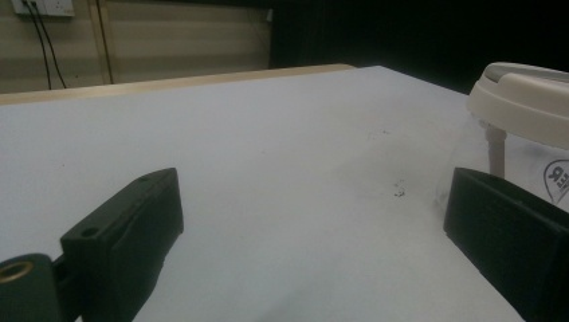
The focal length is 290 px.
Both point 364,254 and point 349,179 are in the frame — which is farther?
point 349,179

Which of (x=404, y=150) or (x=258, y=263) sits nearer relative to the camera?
(x=258, y=263)

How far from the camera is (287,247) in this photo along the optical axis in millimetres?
189

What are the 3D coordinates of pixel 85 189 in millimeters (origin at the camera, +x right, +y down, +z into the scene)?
(-143, 20, 207)

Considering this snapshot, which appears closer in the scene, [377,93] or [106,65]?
[377,93]

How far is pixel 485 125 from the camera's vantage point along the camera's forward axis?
0.191m

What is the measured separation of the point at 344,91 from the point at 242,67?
1488 millimetres

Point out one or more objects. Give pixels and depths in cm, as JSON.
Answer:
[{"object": "jar", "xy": [530, 134], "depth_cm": 16.4}]

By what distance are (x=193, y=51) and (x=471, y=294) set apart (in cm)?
165.8

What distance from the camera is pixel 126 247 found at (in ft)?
0.206

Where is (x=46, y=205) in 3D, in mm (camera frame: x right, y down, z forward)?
(-156, 29, 190)

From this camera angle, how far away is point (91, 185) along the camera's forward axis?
0.211 meters

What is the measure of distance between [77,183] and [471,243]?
24.3 centimetres

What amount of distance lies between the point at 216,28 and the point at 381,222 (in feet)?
5.374

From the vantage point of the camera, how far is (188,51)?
5.076ft

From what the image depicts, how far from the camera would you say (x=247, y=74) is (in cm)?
57.3

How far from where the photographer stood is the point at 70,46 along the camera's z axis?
3.866 feet

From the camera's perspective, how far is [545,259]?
6.3 centimetres
